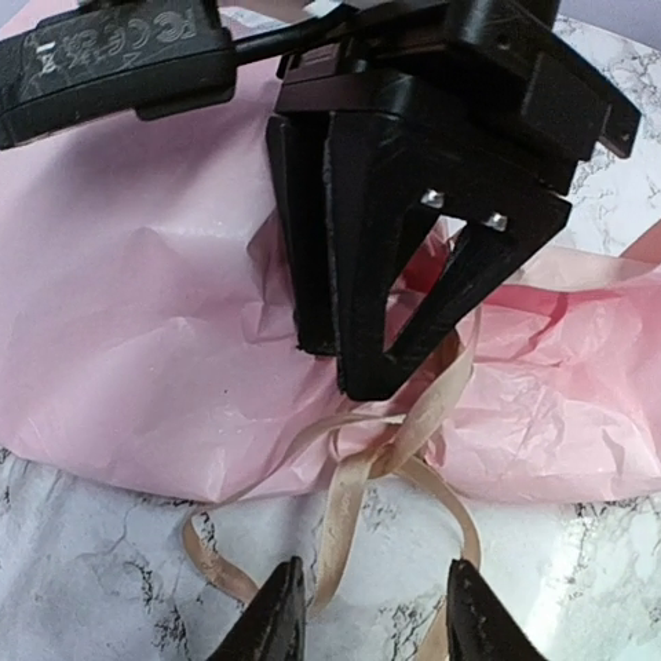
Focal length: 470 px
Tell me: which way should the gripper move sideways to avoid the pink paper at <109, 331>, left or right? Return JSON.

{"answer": "right"}

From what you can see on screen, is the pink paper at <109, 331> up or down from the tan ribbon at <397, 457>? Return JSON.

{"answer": "up"}

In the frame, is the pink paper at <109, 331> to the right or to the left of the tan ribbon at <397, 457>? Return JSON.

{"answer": "left"}

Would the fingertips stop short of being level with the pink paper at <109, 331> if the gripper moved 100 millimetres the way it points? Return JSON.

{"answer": false}

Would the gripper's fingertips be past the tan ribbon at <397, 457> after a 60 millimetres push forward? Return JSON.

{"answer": true}

